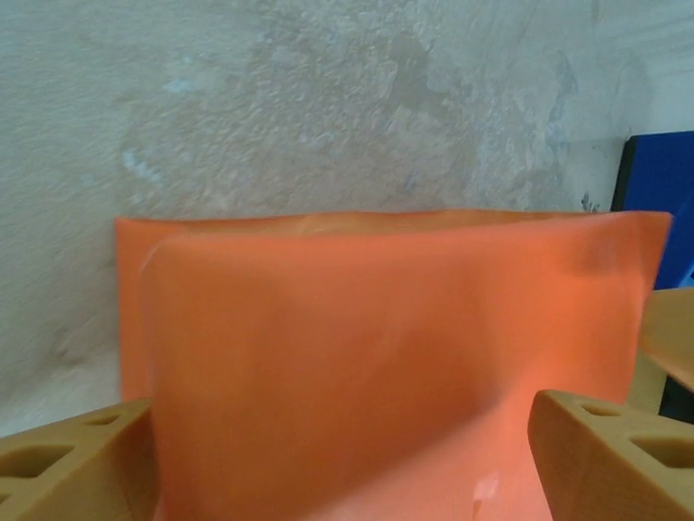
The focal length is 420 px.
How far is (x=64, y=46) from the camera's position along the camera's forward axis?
0.321ft

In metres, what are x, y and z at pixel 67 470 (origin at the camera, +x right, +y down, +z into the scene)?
(-0.042, 0.032, 0.063)

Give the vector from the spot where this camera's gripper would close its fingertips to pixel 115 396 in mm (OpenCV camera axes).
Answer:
(-62, 3, 20)

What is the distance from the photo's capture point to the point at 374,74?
15.9 cm

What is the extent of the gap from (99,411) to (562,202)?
0.274 meters

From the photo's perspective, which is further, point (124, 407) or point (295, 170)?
point (295, 170)

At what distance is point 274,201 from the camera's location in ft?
0.452

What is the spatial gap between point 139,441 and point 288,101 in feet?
0.344

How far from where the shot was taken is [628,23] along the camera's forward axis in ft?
0.997

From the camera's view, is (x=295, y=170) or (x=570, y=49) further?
(x=570, y=49)

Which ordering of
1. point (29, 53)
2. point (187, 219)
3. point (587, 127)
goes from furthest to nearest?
point (587, 127) > point (187, 219) > point (29, 53)

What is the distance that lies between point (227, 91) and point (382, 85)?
64mm

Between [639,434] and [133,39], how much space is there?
0.455 feet

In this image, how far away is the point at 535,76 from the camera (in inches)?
9.12

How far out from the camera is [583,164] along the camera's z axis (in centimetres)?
28.4

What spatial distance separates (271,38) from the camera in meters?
0.131

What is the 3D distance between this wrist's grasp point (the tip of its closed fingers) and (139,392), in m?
0.058

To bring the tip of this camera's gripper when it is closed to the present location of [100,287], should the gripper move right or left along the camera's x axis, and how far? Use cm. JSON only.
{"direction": "left", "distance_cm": 6.3}

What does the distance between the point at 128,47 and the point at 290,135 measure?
0.167 ft

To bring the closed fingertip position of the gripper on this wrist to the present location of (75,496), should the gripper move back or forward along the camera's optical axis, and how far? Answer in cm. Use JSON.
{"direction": "back", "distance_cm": 3.0}

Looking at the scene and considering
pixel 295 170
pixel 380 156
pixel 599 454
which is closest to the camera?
pixel 599 454

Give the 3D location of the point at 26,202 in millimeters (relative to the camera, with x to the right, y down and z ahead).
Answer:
(-73, -13, 97)

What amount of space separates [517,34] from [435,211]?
0.359 feet

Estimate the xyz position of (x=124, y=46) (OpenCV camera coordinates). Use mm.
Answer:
(-55, -53, 106)

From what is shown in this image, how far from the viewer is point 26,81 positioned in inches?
3.71

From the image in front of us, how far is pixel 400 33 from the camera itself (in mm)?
165

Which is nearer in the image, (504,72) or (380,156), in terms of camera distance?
(380,156)
